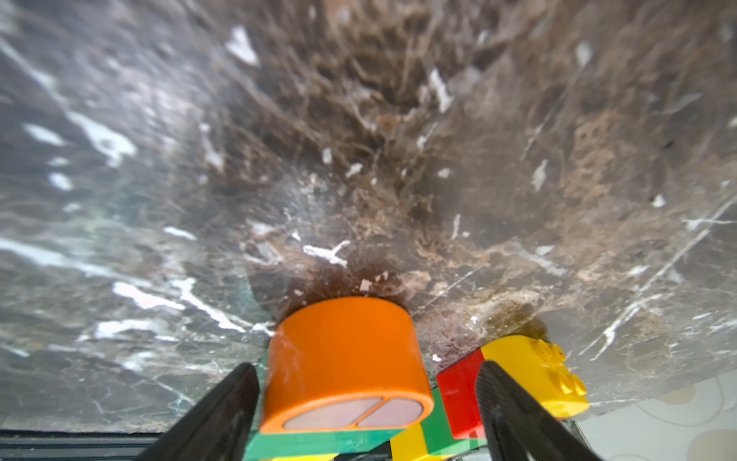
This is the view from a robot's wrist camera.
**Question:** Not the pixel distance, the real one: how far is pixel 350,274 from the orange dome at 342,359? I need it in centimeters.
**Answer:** 2.6

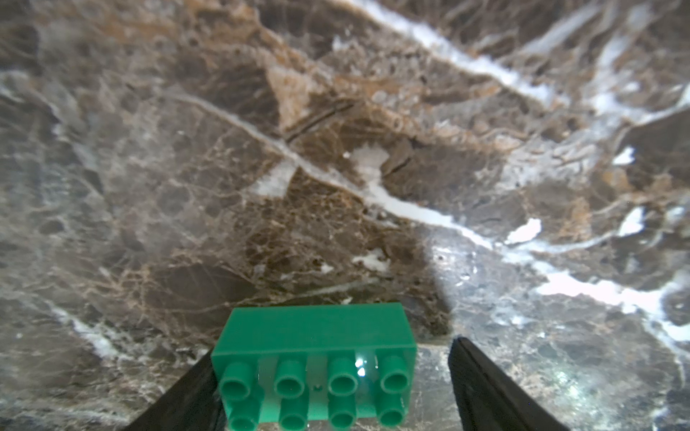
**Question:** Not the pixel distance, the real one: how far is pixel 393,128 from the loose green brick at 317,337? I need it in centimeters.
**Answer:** 6.3

